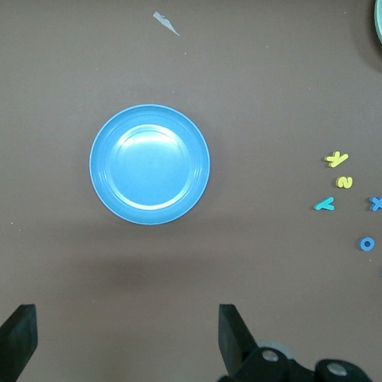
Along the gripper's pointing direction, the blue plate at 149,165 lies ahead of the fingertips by 36.7 cm.
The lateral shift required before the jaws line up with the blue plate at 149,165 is 1.2 cm right.
